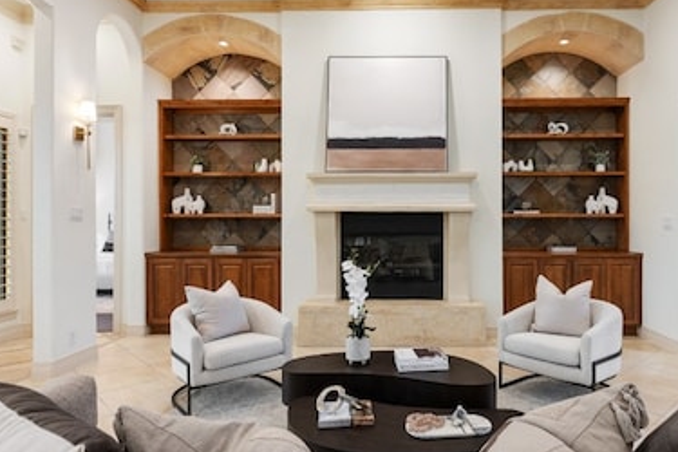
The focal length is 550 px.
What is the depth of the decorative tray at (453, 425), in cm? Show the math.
Endpoints: (404, 427), (490, 419)
Physical span ≈ 38.1 cm
Apparent span = √((490 − 404)² + (427 − 419)²) = 86 px
Depth = focal length × physical span / apparent span = 550 × 38.1 / 86 = 243.7 cm
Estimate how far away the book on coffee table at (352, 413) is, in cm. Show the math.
Endpoints: (317, 416), (373, 413)
Physical span ≈ 26.2 cm
Apparent span = √((373 − 317)² + (416 − 413)²) = 56 px
Depth = focal length × physical span / apparent span = 550 × 26.2 / 56 = 257.3 cm
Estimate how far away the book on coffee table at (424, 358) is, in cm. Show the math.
Endpoints: (393, 360), (448, 358)
Physical span ≈ 34.8 cm
Apparent span = √((448 − 393)² + (360 − 358)²) = 55 px
Depth = focal length × physical span / apparent span = 550 × 34.8 / 55 = 348.0 cm
